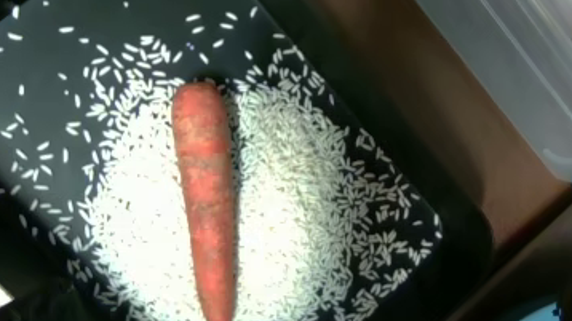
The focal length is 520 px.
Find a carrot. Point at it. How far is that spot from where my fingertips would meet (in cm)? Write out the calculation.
Where the fingertips would meet: pixel (313, 305), depth: about 9.5 cm
Carrot: pixel (198, 110), depth: about 25.3 cm
Ahead = object depth - fingertip depth = 25.3 - 9.5 = 15.8 cm
Right of the fingertips: about -5.7 cm
Down from the fingertips: about -3.9 cm
Distance = sqrt(ahead^2 + right^2 + down^2) = sqrt(15.8^2 + (-5.7)^2 + (-3.9)^2) = 17.2 cm
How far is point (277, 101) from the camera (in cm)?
28.6
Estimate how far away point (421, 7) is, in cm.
30.7
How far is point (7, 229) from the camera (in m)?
0.253
